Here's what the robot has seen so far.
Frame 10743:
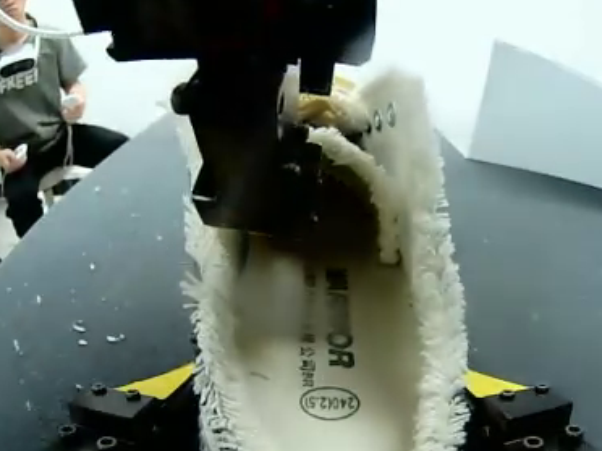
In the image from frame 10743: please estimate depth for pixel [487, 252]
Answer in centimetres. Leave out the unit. 19.6
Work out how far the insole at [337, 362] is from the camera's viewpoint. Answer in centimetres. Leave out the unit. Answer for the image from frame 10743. 10.2
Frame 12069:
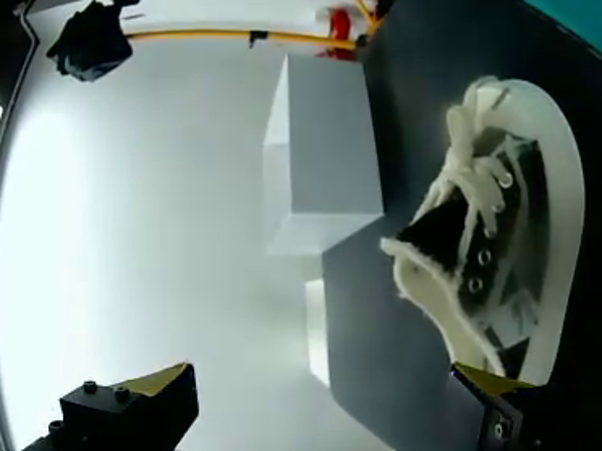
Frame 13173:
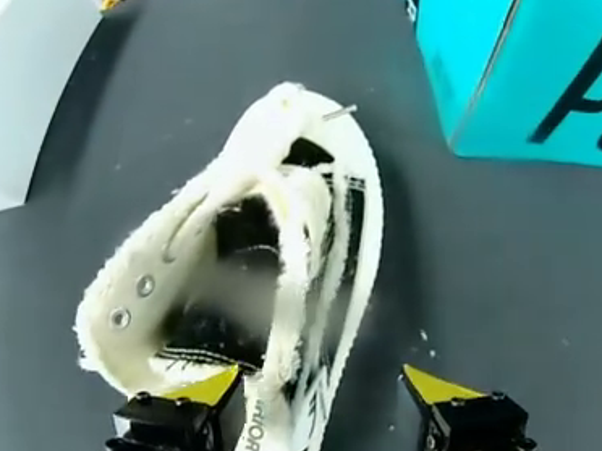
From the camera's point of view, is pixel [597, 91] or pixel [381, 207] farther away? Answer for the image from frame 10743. pixel [597, 91]
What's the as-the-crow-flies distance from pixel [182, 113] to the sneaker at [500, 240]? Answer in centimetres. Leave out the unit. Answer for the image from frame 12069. 180.1
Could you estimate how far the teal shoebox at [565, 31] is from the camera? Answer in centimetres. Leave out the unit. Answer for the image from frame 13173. 9.9
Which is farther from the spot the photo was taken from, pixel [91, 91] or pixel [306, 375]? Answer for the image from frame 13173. pixel [91, 91]
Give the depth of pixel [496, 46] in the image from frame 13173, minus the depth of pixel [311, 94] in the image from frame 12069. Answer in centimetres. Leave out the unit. -40.4
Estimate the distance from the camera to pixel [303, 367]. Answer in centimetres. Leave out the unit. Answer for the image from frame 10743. 10.1
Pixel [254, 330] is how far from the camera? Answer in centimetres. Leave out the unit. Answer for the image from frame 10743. 11.0
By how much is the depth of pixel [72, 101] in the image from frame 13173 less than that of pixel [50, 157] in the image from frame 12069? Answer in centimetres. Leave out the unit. 120.6
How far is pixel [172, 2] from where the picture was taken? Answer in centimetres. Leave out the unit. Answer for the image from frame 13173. 33.4
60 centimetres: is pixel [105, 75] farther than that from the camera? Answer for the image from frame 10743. yes
